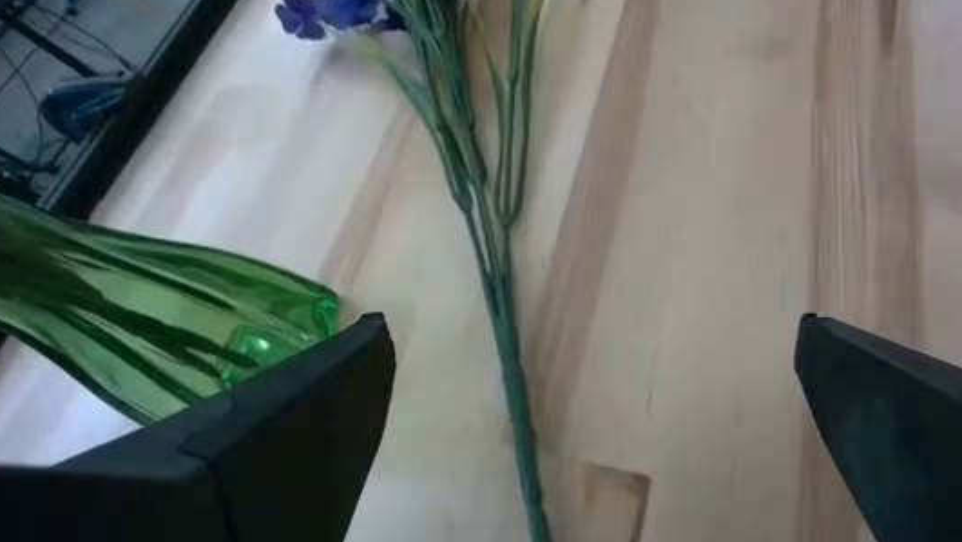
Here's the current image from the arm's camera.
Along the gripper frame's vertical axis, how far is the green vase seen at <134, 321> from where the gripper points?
Down 21 mm.
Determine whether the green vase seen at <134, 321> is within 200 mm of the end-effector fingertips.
Yes.
